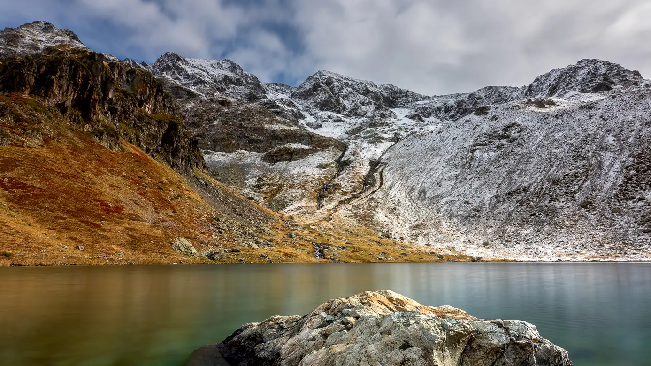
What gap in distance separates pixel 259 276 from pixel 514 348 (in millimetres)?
40370

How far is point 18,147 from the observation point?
77.7 m

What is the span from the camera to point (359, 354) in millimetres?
10847

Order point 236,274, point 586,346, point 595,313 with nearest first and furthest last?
point 586,346 < point 595,313 < point 236,274

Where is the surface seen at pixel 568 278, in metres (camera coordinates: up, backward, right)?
(-12.94, -42.68, 32.92)

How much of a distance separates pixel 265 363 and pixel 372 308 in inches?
186

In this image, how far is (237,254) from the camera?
236 feet

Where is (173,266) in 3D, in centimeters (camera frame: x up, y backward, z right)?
(-1373, -5952, -2357)

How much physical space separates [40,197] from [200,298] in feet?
171

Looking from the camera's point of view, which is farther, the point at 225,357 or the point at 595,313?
the point at 595,313

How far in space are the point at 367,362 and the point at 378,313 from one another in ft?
11.9

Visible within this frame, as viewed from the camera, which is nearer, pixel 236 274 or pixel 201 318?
pixel 201 318

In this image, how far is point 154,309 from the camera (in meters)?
25.9

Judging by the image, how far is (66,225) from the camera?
209 ft

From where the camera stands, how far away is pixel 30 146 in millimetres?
79743

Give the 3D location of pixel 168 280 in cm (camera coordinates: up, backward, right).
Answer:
(-1123, -4201, -1718)

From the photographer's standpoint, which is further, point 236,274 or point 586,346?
point 236,274

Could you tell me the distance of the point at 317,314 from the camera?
14835mm

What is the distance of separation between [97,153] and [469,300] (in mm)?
88378

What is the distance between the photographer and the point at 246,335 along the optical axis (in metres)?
16.5

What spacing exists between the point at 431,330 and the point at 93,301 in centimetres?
2716

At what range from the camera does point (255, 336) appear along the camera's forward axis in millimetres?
16107

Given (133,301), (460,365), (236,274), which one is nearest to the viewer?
(460,365)
